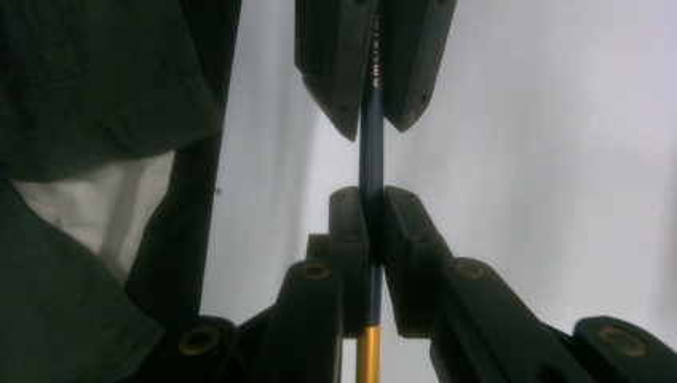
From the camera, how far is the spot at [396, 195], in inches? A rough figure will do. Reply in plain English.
Somewhere near 3 in.
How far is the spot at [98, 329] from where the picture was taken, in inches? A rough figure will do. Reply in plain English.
Roughly 8 in.
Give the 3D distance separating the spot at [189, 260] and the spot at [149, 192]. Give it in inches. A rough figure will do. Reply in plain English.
About 2 in, straight-line.
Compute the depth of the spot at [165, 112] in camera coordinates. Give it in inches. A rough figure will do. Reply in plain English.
Roughly 9 in from the viewpoint.
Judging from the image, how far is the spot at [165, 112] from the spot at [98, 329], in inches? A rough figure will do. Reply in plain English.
Approximately 5 in.
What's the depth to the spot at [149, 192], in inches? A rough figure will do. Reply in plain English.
Close to 9 in.
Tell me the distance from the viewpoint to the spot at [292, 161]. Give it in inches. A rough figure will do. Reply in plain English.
The spot at [292, 161] sits about 7 in away.
